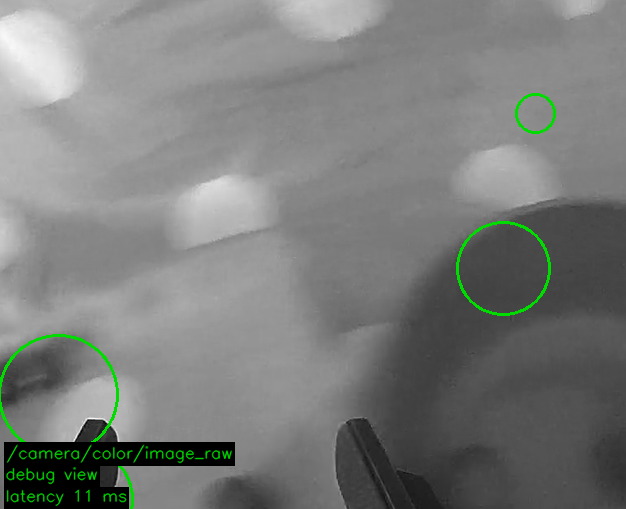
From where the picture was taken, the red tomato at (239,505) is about twenty centimetres away.
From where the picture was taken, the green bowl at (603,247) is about twenty-one centimetres away.
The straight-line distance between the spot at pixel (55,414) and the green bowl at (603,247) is thirty-three centimetres.
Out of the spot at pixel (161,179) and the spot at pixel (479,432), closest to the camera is the spot at pixel (479,432).
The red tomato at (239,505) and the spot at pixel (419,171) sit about twenty-five centimetres from each other.
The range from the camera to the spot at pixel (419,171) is thirty-five centimetres.
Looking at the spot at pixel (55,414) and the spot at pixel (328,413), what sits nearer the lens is the spot at pixel (328,413).
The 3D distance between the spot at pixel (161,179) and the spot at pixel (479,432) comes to twenty-seven centimetres.
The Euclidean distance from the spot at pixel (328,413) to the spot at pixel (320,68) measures twenty-one centimetres.
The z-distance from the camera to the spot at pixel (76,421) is twenty-eight centimetres.
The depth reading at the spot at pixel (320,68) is thirty-two centimetres.
